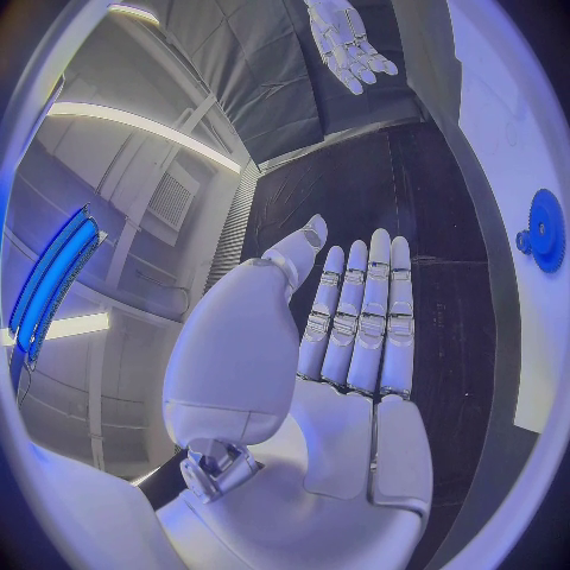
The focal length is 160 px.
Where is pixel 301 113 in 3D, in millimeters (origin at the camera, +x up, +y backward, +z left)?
(907, -818, -86)

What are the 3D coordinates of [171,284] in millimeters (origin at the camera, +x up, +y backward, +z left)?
(16, -1399, 1198)

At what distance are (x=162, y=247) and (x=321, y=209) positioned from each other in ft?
5.164

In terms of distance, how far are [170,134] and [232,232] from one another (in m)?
0.916

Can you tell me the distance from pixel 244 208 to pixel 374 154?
1.009m

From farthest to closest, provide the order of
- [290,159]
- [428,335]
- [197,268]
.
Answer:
[197,268] → [290,159] → [428,335]

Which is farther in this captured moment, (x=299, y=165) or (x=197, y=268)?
(x=197, y=268)

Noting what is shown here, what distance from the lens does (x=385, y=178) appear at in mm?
669

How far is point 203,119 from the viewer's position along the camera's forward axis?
1.594m

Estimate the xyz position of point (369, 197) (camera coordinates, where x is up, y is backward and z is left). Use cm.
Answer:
(35.3, -69.1, -40.7)

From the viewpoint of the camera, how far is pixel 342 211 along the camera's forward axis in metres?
0.750

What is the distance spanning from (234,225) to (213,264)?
314mm

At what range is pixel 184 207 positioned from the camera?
5.025ft

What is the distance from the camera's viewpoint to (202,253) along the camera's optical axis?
142.5 centimetres

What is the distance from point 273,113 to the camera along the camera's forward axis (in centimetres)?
84.4

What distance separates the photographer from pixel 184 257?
152.2 centimetres

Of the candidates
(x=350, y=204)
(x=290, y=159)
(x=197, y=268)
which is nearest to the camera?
(x=350, y=204)

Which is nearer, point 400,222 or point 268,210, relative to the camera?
point 400,222

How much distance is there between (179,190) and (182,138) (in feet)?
1.892

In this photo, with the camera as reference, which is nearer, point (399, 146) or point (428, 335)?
point (428, 335)

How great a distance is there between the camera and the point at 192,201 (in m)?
1.615

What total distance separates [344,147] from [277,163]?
59.4 cm

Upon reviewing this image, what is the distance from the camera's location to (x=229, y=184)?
1.611 m
